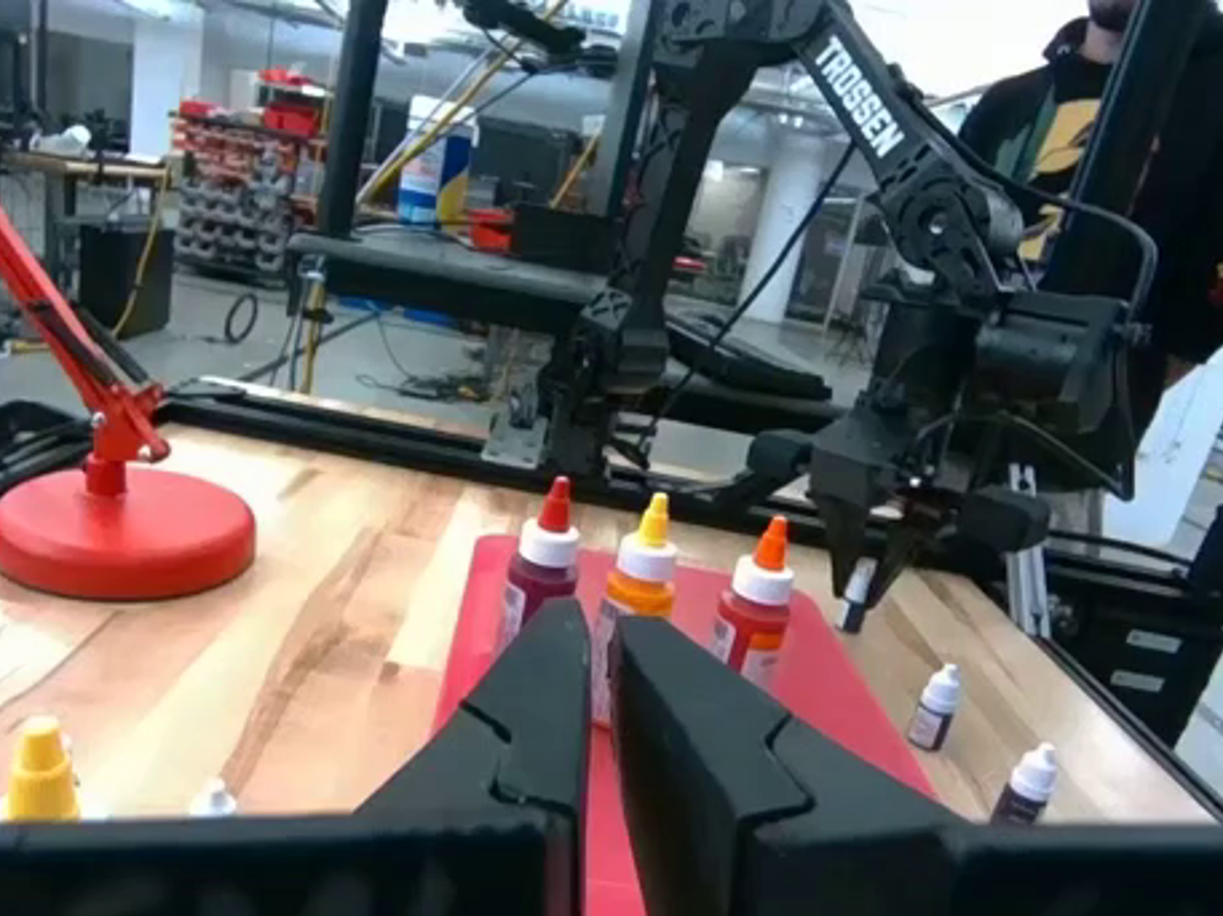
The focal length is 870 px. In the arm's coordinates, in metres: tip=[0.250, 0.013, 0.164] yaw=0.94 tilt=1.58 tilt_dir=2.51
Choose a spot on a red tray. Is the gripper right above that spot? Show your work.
Red tray: at (822, 692)
Where the gripper would land: below the picture
Error right in the picture ≈ 0.185 m
Error up in the picture ≈ 0.312 m
Picture right, in the arm's axes = (cos(yaw), sin(yaw)) = (cos(0.94), sin(0.94)) = (0.590, 0.808)
Picture up, in the arm's axes = (-sin(yaw), cos(yaw)) = (-0.808, 0.590)
Move = error right × picture right + error up × picture up = 0.185 × (0.590, 0.808) + 0.312 × (-0.808, 0.590) = (-0.143, 0.334) m
Target = tip + move = (0.250, 0.013) + (-0.143, 0.334) = (0.107, 0.347) m
Length of the move = √((-0.143)² + 0.334²) = 0.363 m
Lined up (within 0.02 m)? 0.363 ≥ 0.02, so no
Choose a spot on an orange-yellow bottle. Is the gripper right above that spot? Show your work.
Orange-yellow bottle: at (638, 585)
Where the gripper would land: below the picture
Error right in the picture ≈ 0.065 m
Error up in the picture ≈ 0.281 m
Picture right, in the arm's axes = (cos(yaw), sin(yaw)) = (cos(0.94), sin(0.94)) = (0.590, 0.808)
Picture up, in the arm's axes = (-sin(yaw), cos(yaw)) = (-0.808, 0.590)
Move = error right × picture right + error up × picture up = 0.065 × (0.590, 0.808) + 0.281 × (-0.808, 0.590) = (-0.189, 0.218) m
Target = tip + move = (0.250, 0.013) + (-0.189, 0.218) = (0.061, 0.231) m
Length of the move = √((-0.189)² + 0.218²) = 0.289 m
Lined up (within 0.02 m)? 0.289 ≥ 0.02, so no
